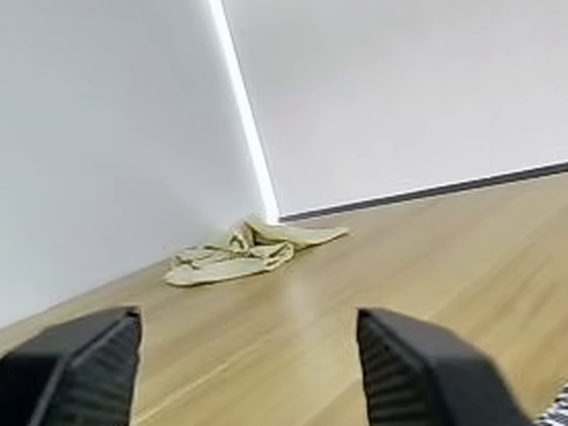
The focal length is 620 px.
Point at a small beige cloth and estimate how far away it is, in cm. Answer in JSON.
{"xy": [257, 246], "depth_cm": 78.0}
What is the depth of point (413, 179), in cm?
94.4
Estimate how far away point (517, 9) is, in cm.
79.9
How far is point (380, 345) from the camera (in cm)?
8.7
